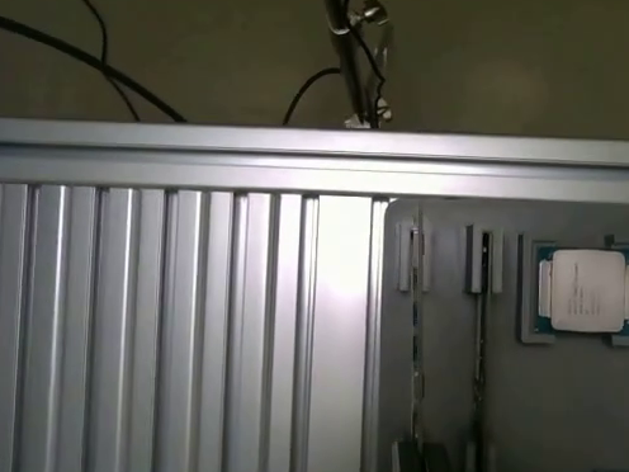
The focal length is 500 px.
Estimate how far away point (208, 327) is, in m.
0.279
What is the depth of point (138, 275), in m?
0.279
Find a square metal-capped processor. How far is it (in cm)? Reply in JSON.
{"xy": [587, 284], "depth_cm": 25.2}
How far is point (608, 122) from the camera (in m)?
1.100
